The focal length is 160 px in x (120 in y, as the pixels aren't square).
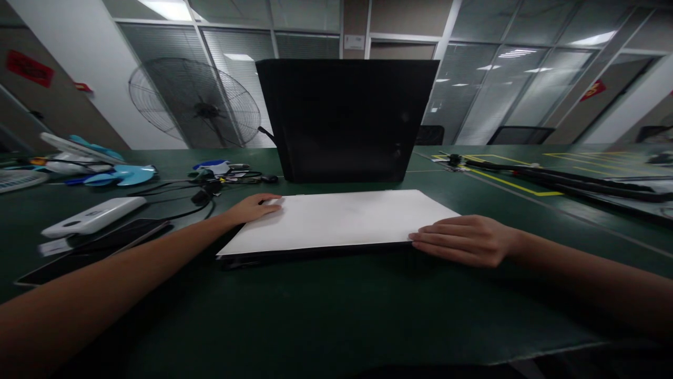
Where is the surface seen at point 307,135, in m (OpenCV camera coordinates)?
(-0.091, -0.197, 0.462)

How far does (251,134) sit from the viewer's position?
2.843 meters

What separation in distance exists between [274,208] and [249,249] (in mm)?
148

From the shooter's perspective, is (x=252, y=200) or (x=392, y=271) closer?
(x=392, y=271)

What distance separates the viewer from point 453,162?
0.806m

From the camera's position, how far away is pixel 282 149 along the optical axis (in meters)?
0.503

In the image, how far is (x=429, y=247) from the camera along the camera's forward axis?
229 mm

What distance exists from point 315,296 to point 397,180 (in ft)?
1.651

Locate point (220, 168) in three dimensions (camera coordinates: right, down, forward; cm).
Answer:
(-47.9, -10.7, 65.4)

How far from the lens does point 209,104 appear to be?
142.8 centimetres

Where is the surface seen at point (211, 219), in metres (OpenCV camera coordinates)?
(-0.240, 0.078, 0.306)

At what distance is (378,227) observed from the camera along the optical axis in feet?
1.023

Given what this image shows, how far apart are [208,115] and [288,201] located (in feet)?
5.512

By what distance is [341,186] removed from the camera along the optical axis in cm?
59.9

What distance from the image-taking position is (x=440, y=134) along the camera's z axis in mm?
2001

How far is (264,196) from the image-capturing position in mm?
415

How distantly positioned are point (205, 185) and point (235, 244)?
1.355 ft

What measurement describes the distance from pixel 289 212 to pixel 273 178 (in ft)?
0.887

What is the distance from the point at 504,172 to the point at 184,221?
3.773 feet
